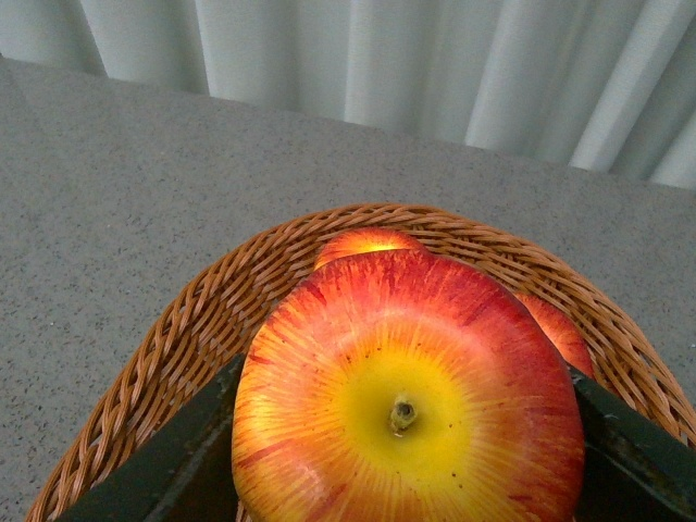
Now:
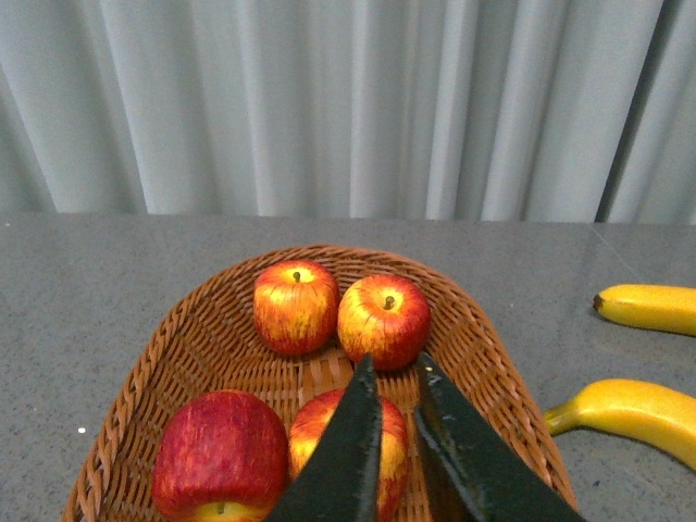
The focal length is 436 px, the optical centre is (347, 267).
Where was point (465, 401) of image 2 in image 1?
on the gripper
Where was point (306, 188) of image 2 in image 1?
[412, 93]
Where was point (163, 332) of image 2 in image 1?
[169, 325]
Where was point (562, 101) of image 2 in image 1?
out of view
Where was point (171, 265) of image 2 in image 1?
[221, 179]
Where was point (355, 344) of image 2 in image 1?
hidden
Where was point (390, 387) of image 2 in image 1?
hidden
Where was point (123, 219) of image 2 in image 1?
[179, 99]
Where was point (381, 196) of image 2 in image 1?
[514, 121]
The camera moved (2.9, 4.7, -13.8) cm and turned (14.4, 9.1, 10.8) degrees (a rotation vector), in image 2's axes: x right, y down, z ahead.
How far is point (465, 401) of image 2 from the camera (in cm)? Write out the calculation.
Same point in image 1: it moves with the camera, so can't triangulate
Estimated depth ≈ 8.0 cm
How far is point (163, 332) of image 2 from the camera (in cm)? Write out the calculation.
Same point in image 1: (169, 325)
Lens distortion: small
Without the rotation = (169, 325) rotated by (-14.4, -9.1, -10.8) degrees = (91, 500)
Parallax in y = 500 - 332 = 168 px
Pixels from centre = 500 - 267 = 233 px
Depth = (focal length × move down - pixels from centre × move ahead) / parallax = (436 × 4.7 - 233 × (-13.8)) / 168 = (2049.2 - (-3215.4)) / 168 = 5264.6 / 168 = 31.3 cm
